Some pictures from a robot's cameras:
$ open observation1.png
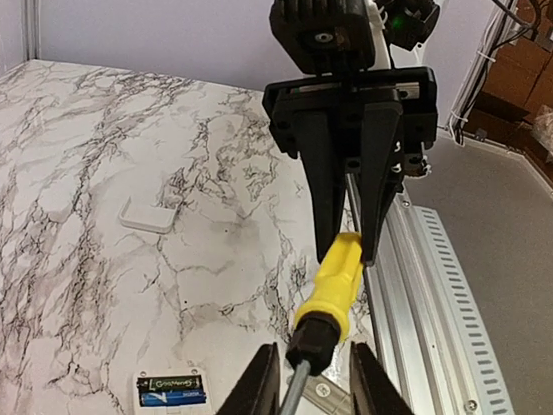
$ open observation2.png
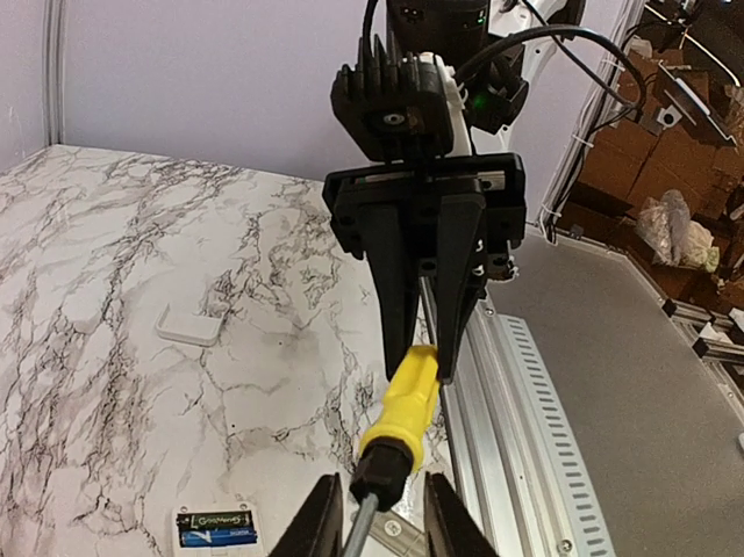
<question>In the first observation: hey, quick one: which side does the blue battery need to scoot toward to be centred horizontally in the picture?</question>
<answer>right</answer>
